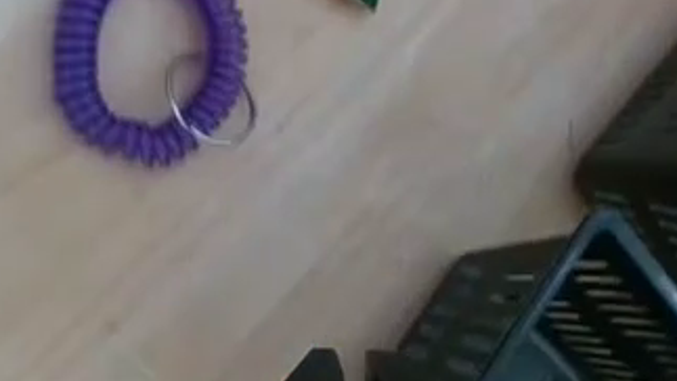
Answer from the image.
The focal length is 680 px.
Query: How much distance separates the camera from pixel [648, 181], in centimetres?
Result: 20.2 centimetres.
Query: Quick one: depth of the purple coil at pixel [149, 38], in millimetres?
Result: 166 millimetres.
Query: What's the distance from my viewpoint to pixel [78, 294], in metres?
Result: 0.160 metres.
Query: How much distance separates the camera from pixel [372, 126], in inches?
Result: 7.8 inches.
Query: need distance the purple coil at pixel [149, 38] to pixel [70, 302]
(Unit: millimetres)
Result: 67 millimetres.
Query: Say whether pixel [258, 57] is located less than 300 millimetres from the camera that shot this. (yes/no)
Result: Yes.
